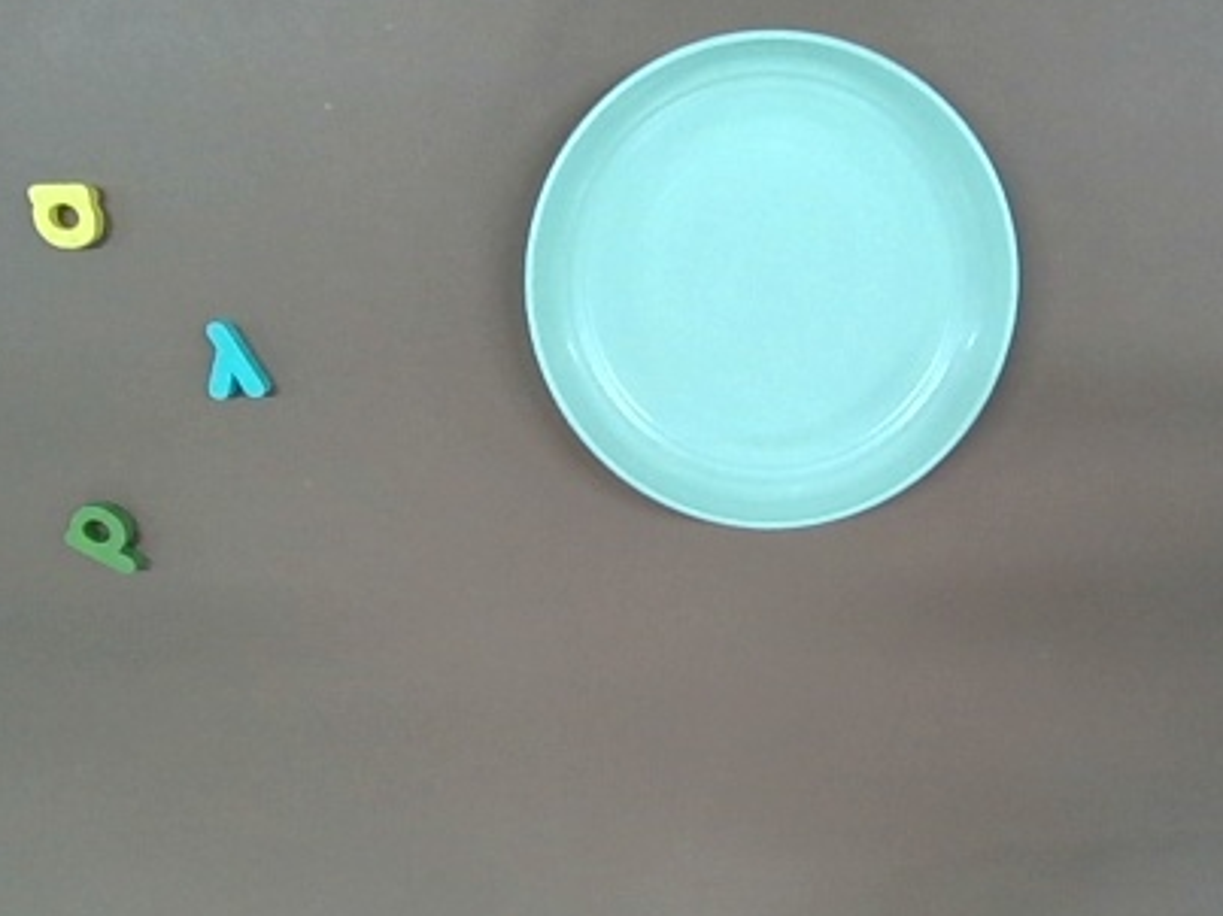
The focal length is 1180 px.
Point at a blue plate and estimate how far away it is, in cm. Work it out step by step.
Location: (772, 256)
Endpoints: (770, 31), (770, 526)
Size in pixels = 526 − 31 = 495 px
True size ≈ 19.8 cm
Depth = focal length × true size / size in pixels = 1180 × 19.8 / 495 = 47.2 cm
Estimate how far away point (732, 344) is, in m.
0.50
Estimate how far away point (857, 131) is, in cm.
46.8
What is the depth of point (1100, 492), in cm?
53.4
